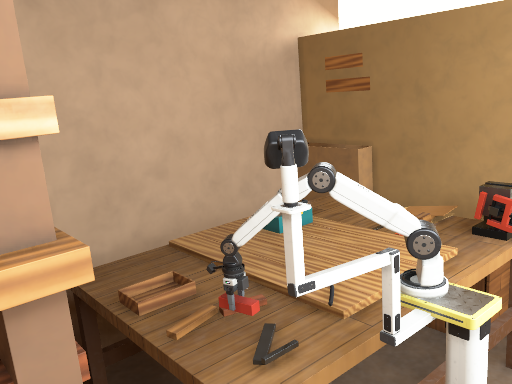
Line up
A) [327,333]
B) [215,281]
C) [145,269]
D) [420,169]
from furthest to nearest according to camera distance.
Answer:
[420,169] > [145,269] > [215,281] > [327,333]

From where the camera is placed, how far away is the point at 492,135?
2.762m

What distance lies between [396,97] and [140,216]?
6.253 feet

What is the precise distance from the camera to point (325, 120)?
3.730 meters

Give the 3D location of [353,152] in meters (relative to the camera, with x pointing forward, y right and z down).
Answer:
(3.378, 0.704, -0.285)

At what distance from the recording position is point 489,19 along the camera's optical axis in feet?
8.678

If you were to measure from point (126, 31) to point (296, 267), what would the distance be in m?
2.397

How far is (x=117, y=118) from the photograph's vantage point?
2.895 m

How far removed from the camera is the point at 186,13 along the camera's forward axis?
311.2 cm

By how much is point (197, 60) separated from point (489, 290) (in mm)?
2328

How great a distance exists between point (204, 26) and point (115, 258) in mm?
1671

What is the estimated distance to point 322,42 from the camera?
3.594 meters

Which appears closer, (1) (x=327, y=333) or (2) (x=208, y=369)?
(2) (x=208, y=369)

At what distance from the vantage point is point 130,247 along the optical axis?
3057 millimetres

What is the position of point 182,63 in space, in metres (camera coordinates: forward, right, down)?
(3.138, -0.493, -0.863)

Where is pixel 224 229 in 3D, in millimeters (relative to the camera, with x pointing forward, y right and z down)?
(2678, -180, 215)

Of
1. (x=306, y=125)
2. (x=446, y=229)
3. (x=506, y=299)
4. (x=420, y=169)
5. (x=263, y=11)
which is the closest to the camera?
(x=446, y=229)

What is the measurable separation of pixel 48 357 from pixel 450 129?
8.845 feet

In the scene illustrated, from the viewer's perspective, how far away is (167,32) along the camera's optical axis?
3040mm

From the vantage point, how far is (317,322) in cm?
163.4

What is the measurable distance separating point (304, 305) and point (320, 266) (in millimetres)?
307

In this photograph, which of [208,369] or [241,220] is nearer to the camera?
[208,369]

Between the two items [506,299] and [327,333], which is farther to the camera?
[506,299]
